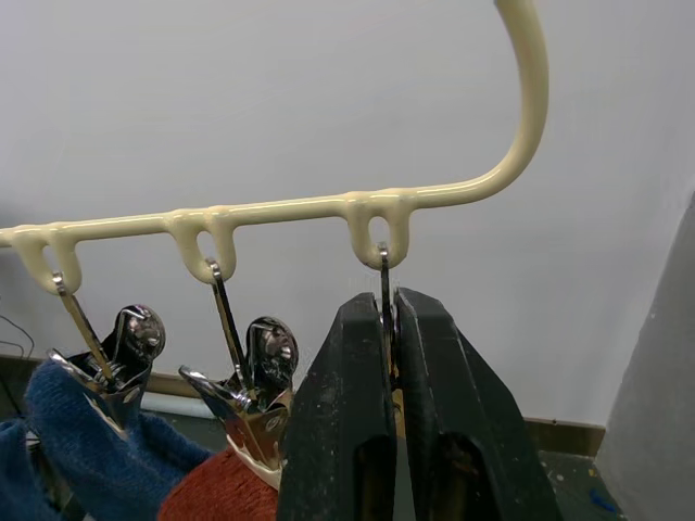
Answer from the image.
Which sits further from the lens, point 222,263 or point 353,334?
Of the pair point 353,334 and point 222,263, the one farther out is point 222,263.

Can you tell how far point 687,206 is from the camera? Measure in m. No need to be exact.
Relative to the camera, point 687,206 sits at a depth of 0.67 m.

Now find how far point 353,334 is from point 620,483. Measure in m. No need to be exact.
Measured point to point, point 620,483 and point 353,334 are 1.04 m apart.

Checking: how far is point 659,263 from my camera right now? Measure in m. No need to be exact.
Judging by eye, point 659,263 is 0.74 m from the camera.

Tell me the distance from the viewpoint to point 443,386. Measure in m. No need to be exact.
The estimated depth of point 443,386 from the camera is 0.07 m.

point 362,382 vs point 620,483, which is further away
In this photo, of point 362,382 and point 620,483, the more distant one is point 620,483.

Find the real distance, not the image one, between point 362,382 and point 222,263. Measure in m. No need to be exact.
The straight-line distance between point 362,382 and point 222,263 is 0.07 m.

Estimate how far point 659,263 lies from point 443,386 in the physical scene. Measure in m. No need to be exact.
Point 659,263 lies at a distance from point 443,386 of about 0.86 m.

